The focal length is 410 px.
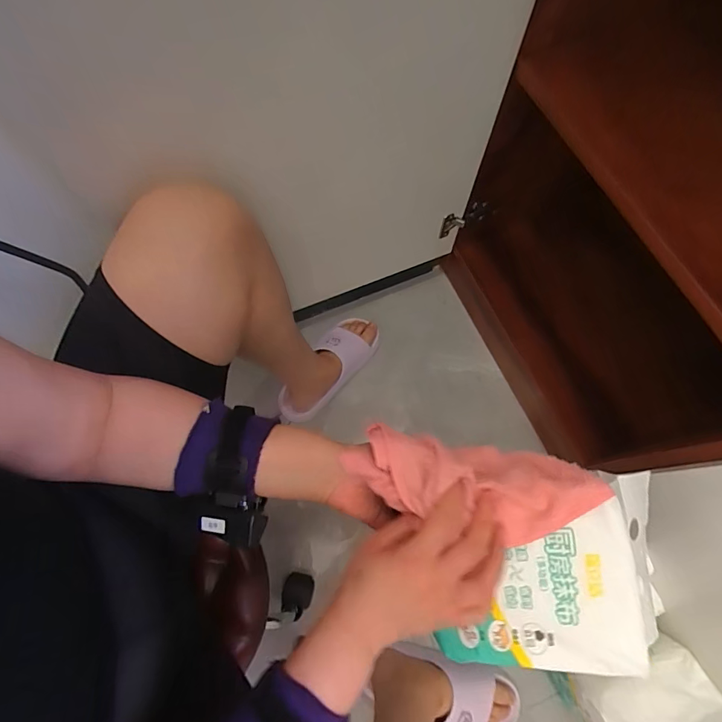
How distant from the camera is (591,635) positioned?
0.328m

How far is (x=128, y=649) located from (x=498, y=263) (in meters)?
0.798

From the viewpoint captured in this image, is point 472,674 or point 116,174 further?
point 472,674

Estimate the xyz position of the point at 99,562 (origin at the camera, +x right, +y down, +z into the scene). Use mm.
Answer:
(-230, 177, 363)

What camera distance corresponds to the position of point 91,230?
47.4cm

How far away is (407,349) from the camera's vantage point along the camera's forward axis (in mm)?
838

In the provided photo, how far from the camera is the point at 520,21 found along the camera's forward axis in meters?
0.402

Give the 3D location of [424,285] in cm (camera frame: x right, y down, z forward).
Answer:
(13.5, -16.2, 88.5)

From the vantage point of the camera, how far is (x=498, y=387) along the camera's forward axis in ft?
2.690

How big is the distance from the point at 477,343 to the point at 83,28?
2.348 feet

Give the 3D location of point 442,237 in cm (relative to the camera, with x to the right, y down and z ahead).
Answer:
(14.4, -22.0, 73.6)

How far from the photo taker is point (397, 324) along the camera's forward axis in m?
0.856

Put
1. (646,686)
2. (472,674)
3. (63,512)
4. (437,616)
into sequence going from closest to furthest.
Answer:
1. (437,616)
2. (63,512)
3. (646,686)
4. (472,674)

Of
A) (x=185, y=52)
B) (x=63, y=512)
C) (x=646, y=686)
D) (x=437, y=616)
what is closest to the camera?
(x=185, y=52)

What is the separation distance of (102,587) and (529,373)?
2.682 ft

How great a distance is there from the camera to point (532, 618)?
13.42 inches

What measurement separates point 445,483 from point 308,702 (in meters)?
0.185

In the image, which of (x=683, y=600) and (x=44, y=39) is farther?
(x=683, y=600)

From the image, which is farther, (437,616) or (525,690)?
(525,690)

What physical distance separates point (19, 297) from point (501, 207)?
711 mm

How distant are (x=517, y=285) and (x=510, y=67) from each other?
1.464 feet

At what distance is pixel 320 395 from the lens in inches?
30.37

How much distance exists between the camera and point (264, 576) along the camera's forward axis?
55.1 cm
